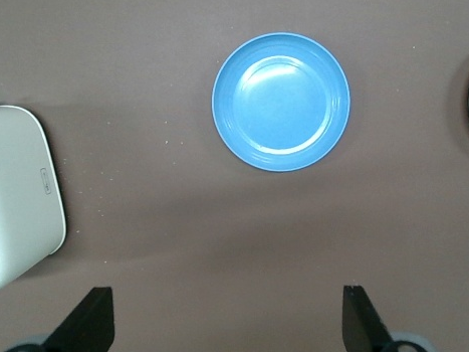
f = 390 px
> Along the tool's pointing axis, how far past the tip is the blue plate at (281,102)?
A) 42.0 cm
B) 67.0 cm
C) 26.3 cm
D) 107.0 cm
A
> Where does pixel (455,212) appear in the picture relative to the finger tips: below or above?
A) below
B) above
B
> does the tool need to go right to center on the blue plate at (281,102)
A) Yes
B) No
A
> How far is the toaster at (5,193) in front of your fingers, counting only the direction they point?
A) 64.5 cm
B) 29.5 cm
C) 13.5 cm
B
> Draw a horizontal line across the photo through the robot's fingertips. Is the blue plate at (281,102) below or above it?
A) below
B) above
B
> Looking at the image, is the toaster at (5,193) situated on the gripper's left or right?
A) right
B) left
B
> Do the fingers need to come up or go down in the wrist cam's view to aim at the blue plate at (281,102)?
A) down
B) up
B
